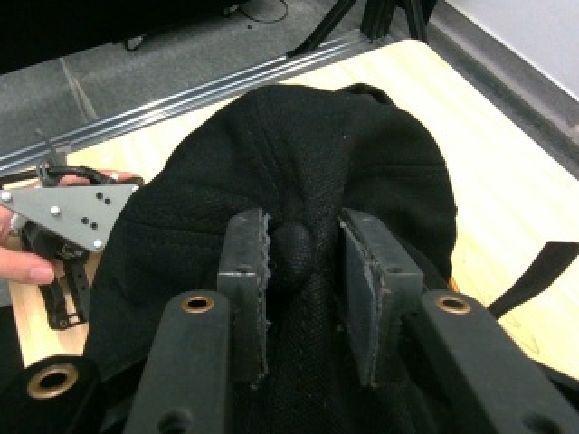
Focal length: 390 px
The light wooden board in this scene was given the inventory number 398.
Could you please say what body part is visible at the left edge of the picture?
A person's hand

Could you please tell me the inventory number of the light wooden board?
The inventory number of the light wooden board is 398.

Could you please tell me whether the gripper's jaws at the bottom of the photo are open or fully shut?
The gripper's jaws are open, with a gap between them.

Could you tell me how far apart the point at (462, 29) and the cap located at (292, 143) really are (centimeters)?
171.0 cm

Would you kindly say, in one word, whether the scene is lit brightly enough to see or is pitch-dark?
Bright

